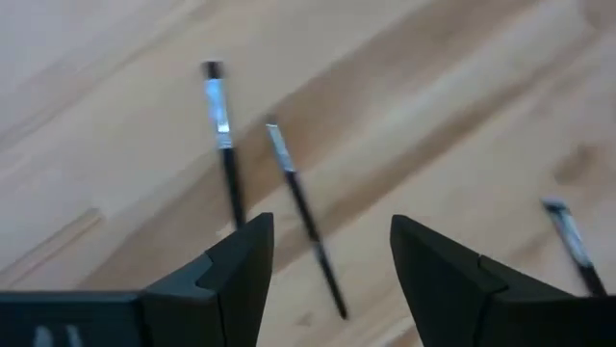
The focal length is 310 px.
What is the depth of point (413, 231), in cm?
9.1
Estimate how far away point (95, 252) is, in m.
0.185
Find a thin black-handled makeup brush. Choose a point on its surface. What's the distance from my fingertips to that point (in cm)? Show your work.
Where the fingertips would meet: pixel (339, 231), depth: about 11.0 cm
Thin black-handled makeup brush: pixel (283, 155), depth: about 19.3 cm
Ahead = object depth - fingertip depth = 19.3 - 11.0 = 8.3 cm
Right of the fingertips: about -2.7 cm
Down from the fingertips: about -3.2 cm
Total distance = sqrt(ahead^2 + right^2 + down^2) = sqrt(8.3^2 + (-2.7)^2 + (-3.2)^2) = 9.3 cm
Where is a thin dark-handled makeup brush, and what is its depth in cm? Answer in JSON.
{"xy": [556, 208], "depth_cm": 21.8}
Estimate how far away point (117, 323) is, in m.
0.035
